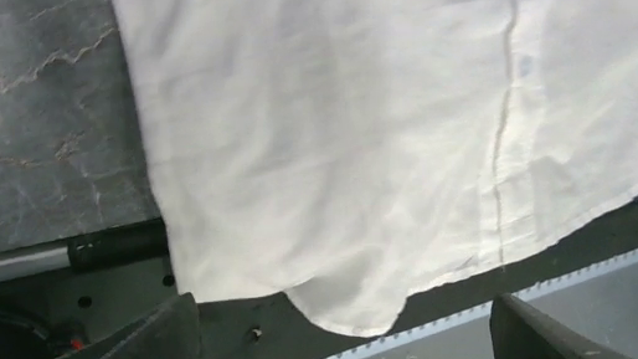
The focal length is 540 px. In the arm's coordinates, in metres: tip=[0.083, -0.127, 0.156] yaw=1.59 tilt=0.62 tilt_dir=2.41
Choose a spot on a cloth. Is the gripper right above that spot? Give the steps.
Cloth: pixel (417, 97)
Where the gripper would land: (225, 171)
Gap right in the image ≈ 0.104 m
Gap up in the image ≈ 0.026 m
Image right, in the arm's axes = (cos(yaw), sin(yaw)) = (cos(1.59), sin(1.59)) = (-0.019, 1.000)
Image up, in the arm's axes = (-sin(yaw), cos(yaw)) = (-1.000, -0.019)
Move = gap right × image right + gap up × image up = 0.104 × (-0.019, 1.000) + 0.026 × (-1.000, -0.019) = (-0.028, 0.104) m
New position = tip + move = (0.083, -0.127) + (-0.028, 0.104) = (0.055, -0.023) m
Distance to move = √((-0.028)² + 0.104²) = 0.108 m
Lined up (within 0.02 m)? 0.108 ≥ 0.02, so no
